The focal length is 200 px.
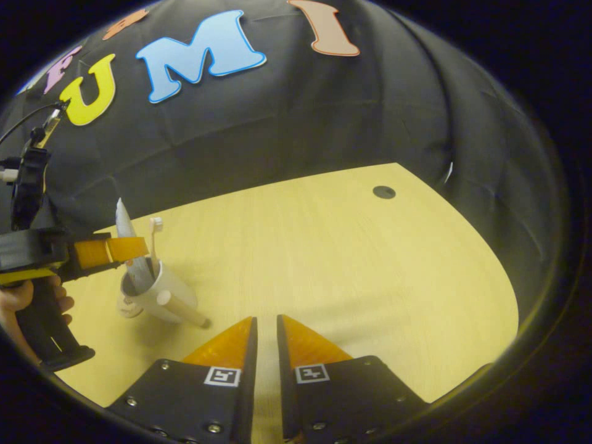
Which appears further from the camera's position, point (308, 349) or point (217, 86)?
point (217, 86)

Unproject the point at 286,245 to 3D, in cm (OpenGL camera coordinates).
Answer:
(-1.6, -4.6, -34.9)

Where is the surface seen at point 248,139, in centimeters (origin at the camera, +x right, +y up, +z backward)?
(-12.2, 25.9, -48.7)

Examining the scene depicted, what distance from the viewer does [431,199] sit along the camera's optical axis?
1.284ft

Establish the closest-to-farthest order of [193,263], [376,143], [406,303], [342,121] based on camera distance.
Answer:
[406,303] < [193,263] < [342,121] < [376,143]

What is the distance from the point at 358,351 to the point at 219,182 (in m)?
0.580

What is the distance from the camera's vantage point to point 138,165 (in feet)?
1.539

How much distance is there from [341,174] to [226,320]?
1.599 ft

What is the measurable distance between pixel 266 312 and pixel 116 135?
0.717 meters

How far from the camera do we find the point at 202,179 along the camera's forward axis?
54.5cm

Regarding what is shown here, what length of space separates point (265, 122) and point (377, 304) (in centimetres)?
51.8

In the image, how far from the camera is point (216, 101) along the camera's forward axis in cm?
40.1

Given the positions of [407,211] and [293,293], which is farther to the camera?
[407,211]

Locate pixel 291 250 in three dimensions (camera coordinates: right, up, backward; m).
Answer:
(-0.006, -0.056, -0.338)

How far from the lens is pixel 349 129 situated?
1.620 ft

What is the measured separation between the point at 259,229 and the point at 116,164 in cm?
58.6

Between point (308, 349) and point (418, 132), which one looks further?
point (418, 132)

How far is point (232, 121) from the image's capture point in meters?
0.448

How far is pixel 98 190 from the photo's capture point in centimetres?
47.0

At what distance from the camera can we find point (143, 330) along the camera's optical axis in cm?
21.0

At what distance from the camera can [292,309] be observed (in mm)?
248

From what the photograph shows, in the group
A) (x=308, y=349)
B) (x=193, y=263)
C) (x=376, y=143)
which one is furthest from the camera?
(x=376, y=143)

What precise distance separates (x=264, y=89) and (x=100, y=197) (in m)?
0.756
